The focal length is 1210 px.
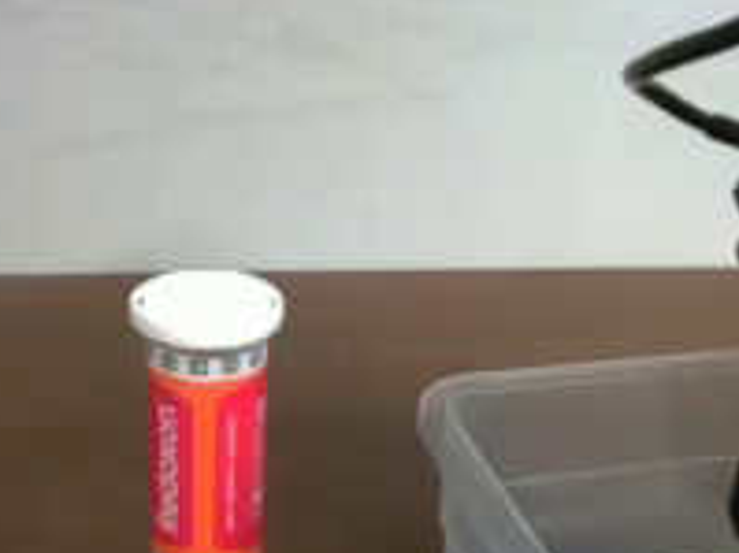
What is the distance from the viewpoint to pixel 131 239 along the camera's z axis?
24.55 inches

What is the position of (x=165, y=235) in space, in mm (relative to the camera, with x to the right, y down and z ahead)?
(-104, -20, 626)

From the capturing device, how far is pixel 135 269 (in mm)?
629

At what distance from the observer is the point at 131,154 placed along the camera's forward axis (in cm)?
60.7

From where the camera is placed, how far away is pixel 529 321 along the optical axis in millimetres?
605

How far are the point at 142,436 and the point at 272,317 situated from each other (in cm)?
22.8

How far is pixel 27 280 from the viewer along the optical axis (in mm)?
609

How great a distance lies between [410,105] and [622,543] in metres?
0.310

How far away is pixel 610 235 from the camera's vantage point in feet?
2.216

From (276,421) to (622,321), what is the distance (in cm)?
20.6

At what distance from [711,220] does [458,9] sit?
7.58 inches

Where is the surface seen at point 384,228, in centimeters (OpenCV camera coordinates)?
(0.8, -2.4, 64.7)

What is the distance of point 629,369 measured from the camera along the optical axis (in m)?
0.358

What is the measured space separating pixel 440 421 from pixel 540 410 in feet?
0.147

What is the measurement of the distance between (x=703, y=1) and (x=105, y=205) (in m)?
0.322

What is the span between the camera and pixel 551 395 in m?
0.348

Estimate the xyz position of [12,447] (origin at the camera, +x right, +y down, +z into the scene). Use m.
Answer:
(-0.137, 0.066, 0.464)

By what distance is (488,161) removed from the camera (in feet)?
2.116
